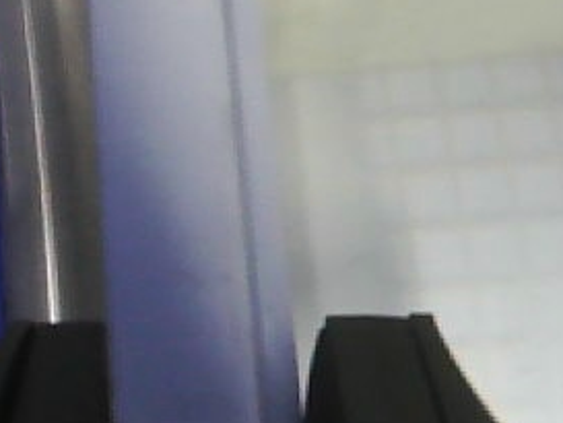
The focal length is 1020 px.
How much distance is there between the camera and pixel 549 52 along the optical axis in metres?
0.343

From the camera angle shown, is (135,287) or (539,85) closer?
(135,287)

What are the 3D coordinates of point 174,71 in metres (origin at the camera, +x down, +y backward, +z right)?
(-0.014, -0.101, -0.011)

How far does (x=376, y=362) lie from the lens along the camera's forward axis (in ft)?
0.336

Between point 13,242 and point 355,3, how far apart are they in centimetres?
11.8

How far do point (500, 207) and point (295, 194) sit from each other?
0.215ft

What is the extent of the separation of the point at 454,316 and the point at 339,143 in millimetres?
65

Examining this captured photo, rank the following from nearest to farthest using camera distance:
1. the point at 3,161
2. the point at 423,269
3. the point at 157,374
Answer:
the point at 157,374, the point at 3,161, the point at 423,269

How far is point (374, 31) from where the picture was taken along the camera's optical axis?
0.310 metres

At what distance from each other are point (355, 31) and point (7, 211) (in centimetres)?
11.8

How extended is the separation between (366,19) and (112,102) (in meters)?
0.211

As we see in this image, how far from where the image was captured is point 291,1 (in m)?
0.290

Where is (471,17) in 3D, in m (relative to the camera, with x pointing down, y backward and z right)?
(-0.058, -0.309, 0.057)

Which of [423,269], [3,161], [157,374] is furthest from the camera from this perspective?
[423,269]

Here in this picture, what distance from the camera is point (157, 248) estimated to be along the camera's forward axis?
0.320ft

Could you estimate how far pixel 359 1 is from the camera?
0.960 ft

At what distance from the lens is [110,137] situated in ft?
0.328

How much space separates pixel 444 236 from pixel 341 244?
1.30 inches

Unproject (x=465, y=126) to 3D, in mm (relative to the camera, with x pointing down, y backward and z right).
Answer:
(-28, -339, 60)

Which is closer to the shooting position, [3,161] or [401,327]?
[401,327]

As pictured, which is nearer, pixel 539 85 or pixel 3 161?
pixel 3 161

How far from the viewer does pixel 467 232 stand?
0.333 metres

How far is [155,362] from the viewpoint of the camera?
94mm
